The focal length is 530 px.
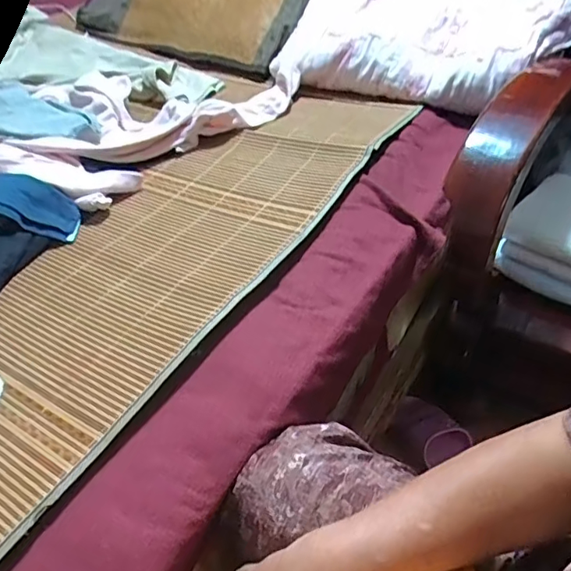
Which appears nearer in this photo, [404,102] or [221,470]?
[221,470]

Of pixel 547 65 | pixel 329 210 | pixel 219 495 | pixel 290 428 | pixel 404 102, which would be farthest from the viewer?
pixel 404 102

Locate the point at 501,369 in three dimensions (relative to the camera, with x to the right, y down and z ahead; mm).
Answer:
(305, 119, 734)

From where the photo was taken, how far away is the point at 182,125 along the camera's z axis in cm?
83.3

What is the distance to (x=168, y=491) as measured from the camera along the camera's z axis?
0.431m

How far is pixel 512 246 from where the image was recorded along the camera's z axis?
26.79 inches

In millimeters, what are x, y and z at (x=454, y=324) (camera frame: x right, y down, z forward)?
(232, 53, 718)

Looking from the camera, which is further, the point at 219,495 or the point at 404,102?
the point at 404,102

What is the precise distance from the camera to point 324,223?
649mm

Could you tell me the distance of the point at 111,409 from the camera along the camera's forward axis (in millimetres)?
478

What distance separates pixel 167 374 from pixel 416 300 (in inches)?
14.00

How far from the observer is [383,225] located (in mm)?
660

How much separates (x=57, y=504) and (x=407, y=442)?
1.980ft

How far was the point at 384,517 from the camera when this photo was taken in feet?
1.210

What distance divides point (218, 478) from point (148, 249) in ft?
1.095

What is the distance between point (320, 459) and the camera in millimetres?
452

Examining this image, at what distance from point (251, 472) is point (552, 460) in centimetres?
24.0

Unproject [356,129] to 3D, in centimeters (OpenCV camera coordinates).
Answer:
(10.6, -23.0, 79.0)

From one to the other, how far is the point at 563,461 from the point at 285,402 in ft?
0.795

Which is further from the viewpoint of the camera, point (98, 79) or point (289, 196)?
point (98, 79)

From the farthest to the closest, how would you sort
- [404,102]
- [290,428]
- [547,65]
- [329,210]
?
1. [404,102]
2. [547,65]
3. [329,210]
4. [290,428]

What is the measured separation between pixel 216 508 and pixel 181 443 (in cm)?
6.3

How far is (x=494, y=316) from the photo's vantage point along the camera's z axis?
26.68 inches
